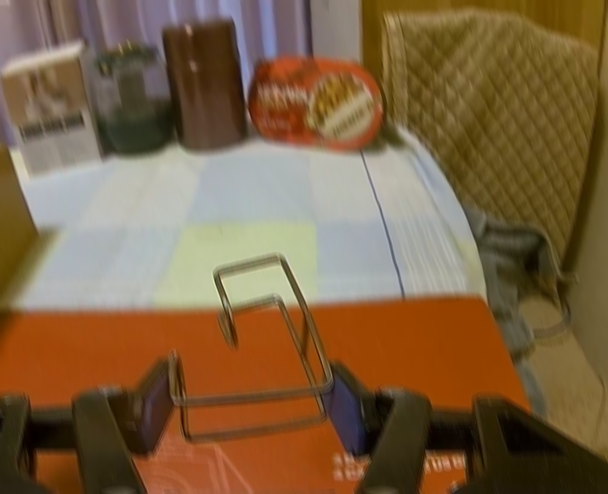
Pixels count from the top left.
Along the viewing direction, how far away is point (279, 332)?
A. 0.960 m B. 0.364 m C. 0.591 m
B
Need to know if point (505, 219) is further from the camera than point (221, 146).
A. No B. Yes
B
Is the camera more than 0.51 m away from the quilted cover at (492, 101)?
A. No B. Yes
B
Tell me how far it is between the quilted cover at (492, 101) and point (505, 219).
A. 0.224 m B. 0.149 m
A
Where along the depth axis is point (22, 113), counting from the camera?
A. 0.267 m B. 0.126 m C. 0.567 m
C
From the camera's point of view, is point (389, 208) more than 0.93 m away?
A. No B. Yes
A
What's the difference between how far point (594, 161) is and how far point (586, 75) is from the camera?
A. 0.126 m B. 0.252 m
A
